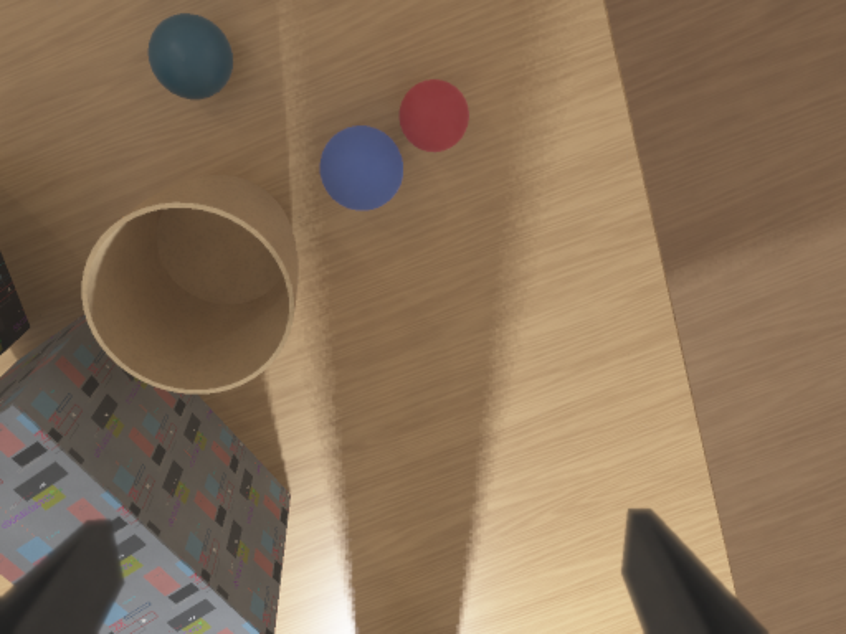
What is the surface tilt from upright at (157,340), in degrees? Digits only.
2
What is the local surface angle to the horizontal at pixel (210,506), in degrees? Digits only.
90
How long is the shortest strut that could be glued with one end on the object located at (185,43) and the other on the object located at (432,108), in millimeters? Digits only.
93
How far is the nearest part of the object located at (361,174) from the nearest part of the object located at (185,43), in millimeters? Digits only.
61
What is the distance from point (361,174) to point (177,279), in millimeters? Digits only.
141
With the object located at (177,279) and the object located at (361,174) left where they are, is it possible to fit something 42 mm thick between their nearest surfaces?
No.
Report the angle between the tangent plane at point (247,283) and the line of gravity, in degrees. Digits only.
90
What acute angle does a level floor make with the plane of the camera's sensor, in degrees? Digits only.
23
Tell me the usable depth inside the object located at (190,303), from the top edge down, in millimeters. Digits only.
101
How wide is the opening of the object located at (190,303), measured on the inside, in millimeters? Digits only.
93
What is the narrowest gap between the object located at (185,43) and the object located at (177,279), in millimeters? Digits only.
41
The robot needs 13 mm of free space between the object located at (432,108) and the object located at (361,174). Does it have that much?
No.
